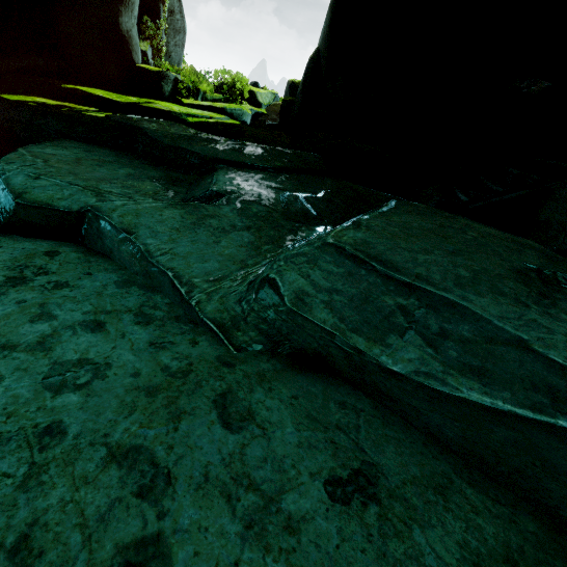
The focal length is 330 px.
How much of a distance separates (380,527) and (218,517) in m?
0.56

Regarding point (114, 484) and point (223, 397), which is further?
point (223, 397)

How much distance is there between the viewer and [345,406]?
5.36 feet

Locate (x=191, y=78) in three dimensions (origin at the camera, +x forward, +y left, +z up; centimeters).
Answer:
(1065, 302, 674)

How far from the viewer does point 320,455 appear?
4.48 ft

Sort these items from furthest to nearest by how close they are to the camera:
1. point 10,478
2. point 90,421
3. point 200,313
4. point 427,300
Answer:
point 200,313, point 427,300, point 90,421, point 10,478

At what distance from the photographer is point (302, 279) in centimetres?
208

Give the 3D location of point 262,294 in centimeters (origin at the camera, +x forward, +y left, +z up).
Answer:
(208, 14, -7)

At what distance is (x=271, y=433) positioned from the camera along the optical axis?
1.40 metres

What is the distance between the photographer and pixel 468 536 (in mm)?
1220

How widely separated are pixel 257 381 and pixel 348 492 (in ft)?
2.01

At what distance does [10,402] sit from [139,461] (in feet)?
2.01

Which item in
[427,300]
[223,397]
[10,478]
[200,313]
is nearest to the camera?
[10,478]

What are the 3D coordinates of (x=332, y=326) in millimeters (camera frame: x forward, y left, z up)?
(1797, -261, -229)

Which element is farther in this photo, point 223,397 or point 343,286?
point 343,286

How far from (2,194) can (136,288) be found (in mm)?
2226

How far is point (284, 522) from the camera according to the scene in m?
1.11

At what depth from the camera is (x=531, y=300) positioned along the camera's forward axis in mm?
1922

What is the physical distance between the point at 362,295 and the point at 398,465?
0.85 meters

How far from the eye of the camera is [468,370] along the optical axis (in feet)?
4.83

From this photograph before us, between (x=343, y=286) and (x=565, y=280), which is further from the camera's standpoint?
(x=565, y=280)

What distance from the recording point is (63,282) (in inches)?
86.3

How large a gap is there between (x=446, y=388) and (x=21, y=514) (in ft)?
5.15
